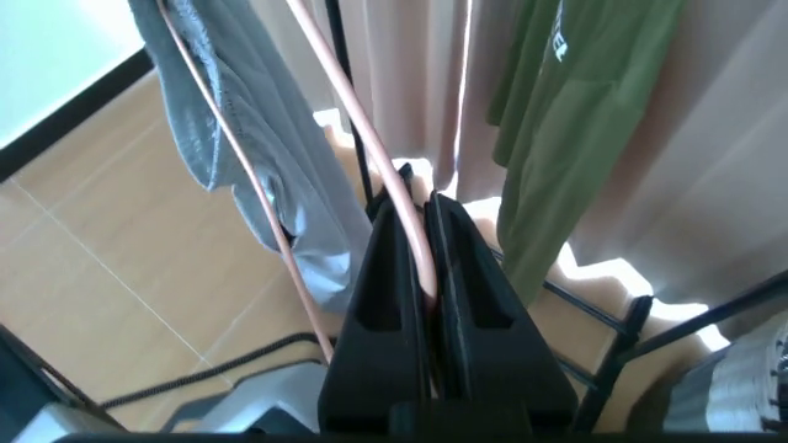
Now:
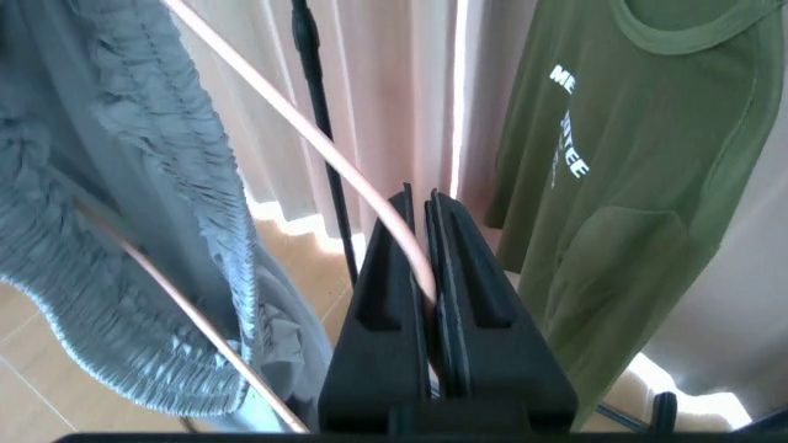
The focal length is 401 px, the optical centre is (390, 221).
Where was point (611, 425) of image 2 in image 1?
[586, 321]
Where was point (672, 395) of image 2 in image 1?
[649, 301]
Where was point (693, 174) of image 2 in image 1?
[629, 39]
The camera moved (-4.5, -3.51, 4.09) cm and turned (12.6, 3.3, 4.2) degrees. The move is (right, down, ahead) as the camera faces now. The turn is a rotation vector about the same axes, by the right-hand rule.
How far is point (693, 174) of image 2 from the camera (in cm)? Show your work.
Same point in image 1: (629, 39)
Lens distortion: small
With the camera's turn undone = (629, 39) rotated by (-12.6, -3.3, -4.2) degrees = (574, 127)
Disparity in x = 574 - 693 = -119 px
Pixels from centre = 574 - 390 = 184 px
Depth = (focal length · move right - pixels from centre · move ahead) / disparity = (401 · (-4.5) - 184 · 4.09) / (-119) = (-1804.5 - 752.56) / (-119) = -2557.06 / (-119) = 21.5 cm
